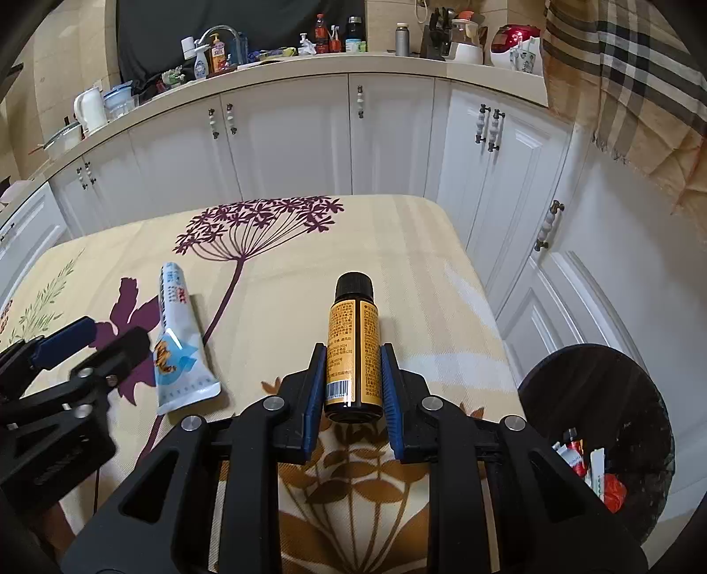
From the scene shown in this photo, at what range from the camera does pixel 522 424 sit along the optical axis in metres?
0.063

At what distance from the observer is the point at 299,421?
0.074 metres

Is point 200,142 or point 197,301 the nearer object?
point 197,301

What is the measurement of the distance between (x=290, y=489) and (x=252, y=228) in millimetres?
209

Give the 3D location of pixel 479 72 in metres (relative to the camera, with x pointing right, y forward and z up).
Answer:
(0.328, 0.497, 0.559)

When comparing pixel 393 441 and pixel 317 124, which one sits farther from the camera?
pixel 317 124

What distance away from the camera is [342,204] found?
0.254 metres

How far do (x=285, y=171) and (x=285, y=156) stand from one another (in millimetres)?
65

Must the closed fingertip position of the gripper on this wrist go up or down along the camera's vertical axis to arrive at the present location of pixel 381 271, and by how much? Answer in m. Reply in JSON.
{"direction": "up", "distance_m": 0.046}

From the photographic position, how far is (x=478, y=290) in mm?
172

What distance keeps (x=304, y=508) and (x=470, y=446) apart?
0.273 ft

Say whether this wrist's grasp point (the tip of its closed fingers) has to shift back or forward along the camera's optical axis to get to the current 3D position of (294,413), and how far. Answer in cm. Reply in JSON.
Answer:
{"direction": "back", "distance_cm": 5.2}

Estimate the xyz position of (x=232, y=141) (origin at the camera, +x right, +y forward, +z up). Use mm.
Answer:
(-436, 804, 509)

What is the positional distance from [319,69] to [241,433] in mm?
926

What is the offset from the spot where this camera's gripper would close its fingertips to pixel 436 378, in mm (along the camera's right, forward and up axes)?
(41, 3, -12)

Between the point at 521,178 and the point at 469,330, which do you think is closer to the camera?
the point at 469,330

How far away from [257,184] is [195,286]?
2.912 ft

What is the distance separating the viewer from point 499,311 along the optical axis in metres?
0.671

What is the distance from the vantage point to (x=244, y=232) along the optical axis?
230 mm

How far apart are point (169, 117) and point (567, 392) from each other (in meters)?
1.257

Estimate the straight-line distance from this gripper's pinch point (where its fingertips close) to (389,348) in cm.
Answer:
2.3

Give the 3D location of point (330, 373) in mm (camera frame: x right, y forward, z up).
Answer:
(-10, 105, -36)

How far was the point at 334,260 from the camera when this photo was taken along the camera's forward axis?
19.8cm

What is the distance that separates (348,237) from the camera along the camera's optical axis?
0.217 meters

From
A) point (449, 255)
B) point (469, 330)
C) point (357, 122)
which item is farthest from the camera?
point (357, 122)

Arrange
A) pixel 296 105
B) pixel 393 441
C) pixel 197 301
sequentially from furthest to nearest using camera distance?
pixel 296 105, pixel 197 301, pixel 393 441

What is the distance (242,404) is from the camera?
125 mm
